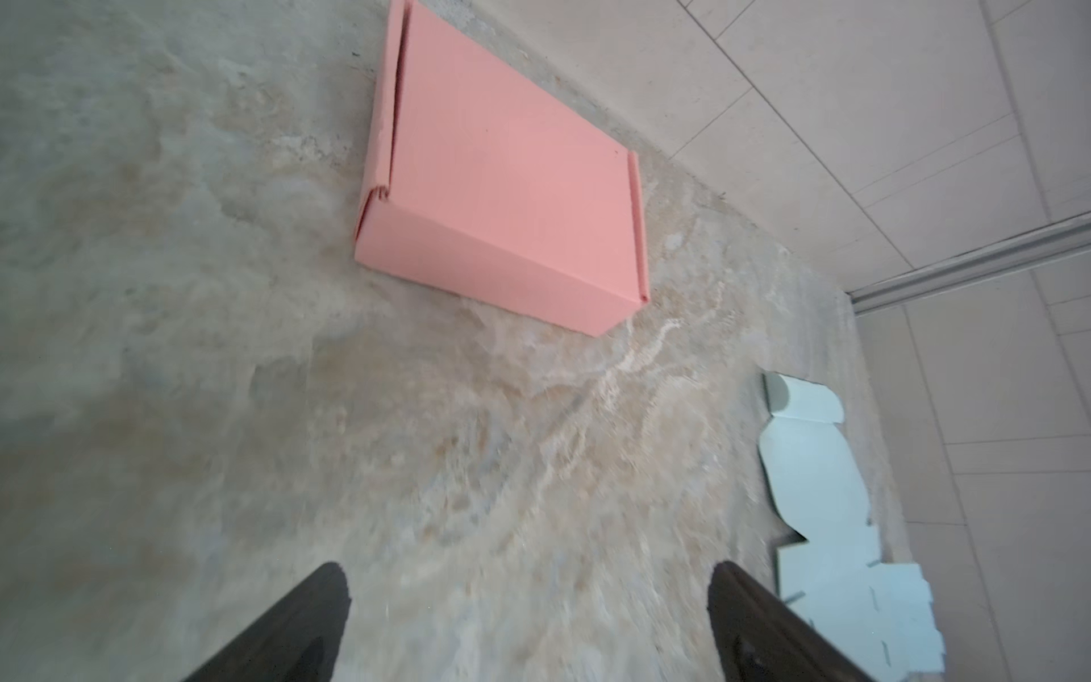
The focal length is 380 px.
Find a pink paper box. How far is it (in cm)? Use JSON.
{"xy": [502, 209], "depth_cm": 17.4}
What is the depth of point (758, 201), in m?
0.454
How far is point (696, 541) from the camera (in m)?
0.259
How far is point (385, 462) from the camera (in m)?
0.160
